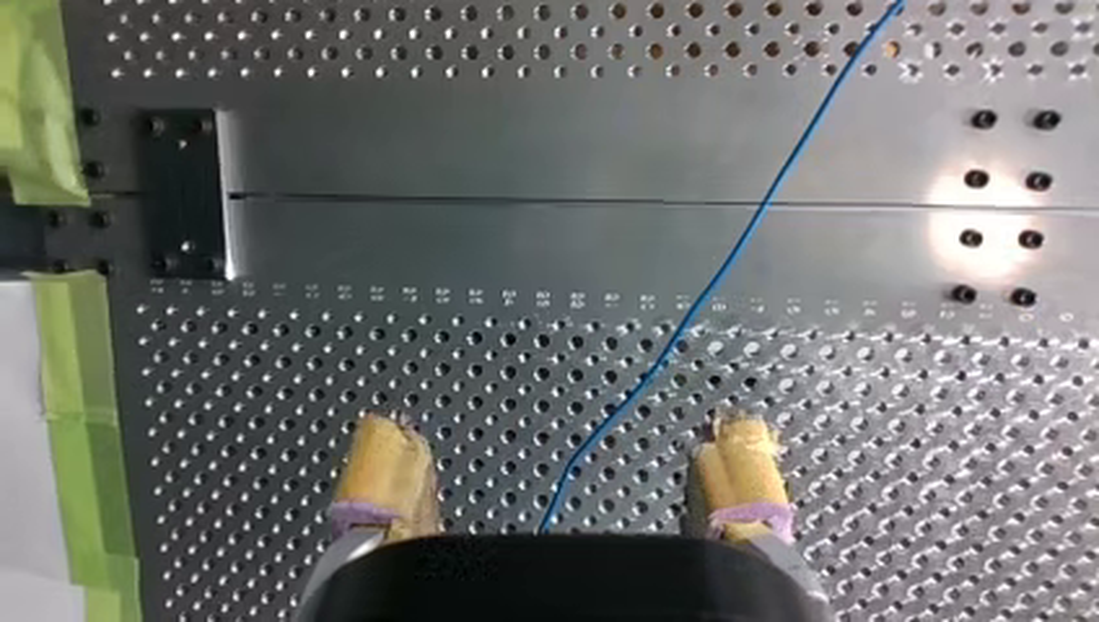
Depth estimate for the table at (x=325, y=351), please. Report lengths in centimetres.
The distance between the lens and the table at (x=325, y=351) is 47.2 cm.
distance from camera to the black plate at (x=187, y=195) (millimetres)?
The z-distance from the camera to the black plate at (x=187, y=195) is 459 mm.
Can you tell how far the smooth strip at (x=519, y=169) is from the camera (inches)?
Along the camera's viewing axis, the smooth strip at (x=519, y=169) is 17.1 in out.
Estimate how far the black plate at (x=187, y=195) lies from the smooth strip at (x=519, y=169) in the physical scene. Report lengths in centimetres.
A straight line from the smooth strip at (x=519, y=169) to the black plate at (x=187, y=195) would be 19.7 cm long.
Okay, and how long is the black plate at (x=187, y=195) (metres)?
Lengthwise, the black plate at (x=187, y=195) comes in at around 0.097 m.
